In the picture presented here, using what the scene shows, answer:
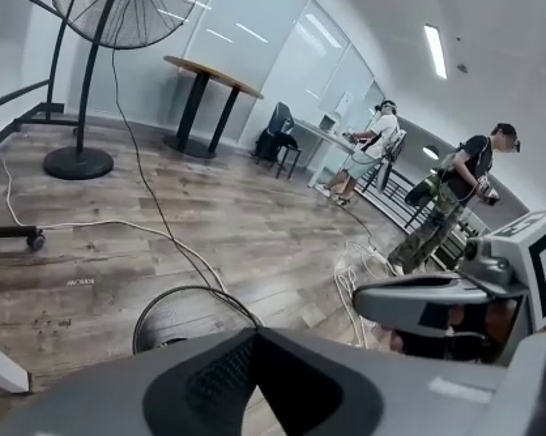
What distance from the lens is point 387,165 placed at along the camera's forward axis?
2.59m

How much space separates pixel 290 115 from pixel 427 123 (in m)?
3.63

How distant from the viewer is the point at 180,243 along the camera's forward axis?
793 mm

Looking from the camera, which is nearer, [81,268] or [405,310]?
[405,310]

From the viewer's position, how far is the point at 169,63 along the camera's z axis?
5.515ft

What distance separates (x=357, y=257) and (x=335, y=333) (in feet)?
3.17

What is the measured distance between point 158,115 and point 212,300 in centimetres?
230.5

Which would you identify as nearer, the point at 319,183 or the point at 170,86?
the point at 170,86

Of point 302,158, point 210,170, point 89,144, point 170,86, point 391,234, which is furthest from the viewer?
point 302,158

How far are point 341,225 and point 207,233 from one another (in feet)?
5.29

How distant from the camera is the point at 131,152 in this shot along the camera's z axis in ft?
4.08

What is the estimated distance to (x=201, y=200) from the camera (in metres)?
1.17

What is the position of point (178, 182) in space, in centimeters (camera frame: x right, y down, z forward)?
(-62.0, -24.6, 121.0)

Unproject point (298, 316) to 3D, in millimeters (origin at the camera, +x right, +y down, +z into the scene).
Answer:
(115, 424, 786)

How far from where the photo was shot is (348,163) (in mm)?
2725

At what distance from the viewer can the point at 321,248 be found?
1.42m

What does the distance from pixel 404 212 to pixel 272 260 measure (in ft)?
15.21

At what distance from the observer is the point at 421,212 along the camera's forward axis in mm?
4049

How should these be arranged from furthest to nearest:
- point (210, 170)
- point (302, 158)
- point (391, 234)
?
1. point (302, 158)
2. point (391, 234)
3. point (210, 170)

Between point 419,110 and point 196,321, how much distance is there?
5.74 metres

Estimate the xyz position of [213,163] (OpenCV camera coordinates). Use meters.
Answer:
(-0.558, -0.523, 1.800)

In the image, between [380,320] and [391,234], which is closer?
[380,320]

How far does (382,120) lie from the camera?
7.692 ft
